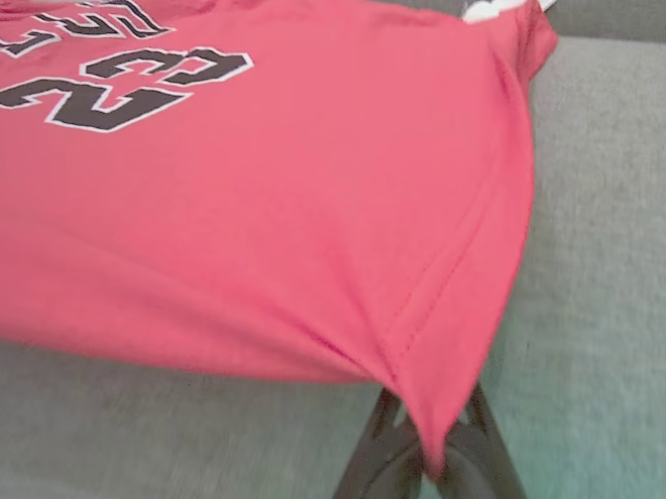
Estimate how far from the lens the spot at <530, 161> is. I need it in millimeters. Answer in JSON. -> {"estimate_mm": 152}
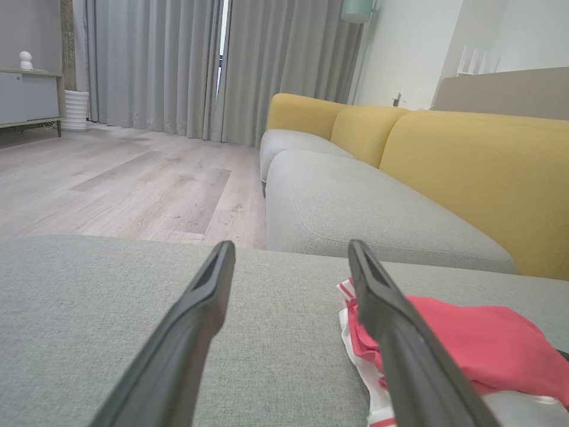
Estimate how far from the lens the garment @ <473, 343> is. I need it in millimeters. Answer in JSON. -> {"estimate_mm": 203}
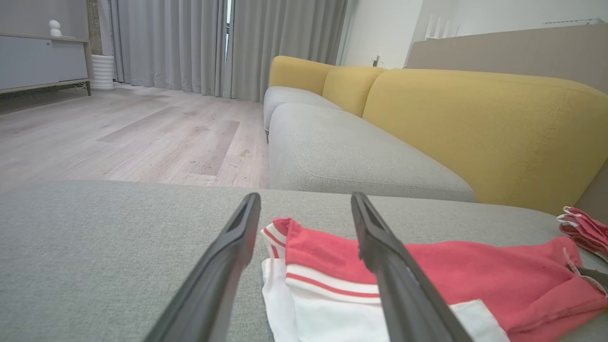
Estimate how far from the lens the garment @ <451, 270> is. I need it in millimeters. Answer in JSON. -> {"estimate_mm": 226}
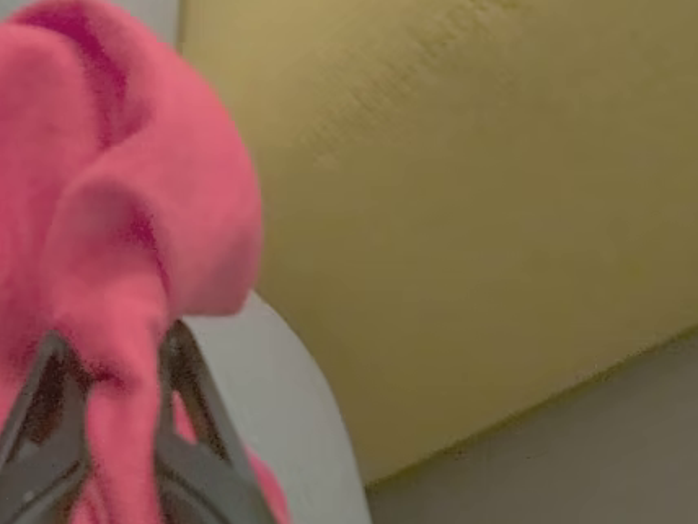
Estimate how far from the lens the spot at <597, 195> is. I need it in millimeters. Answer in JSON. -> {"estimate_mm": 483}
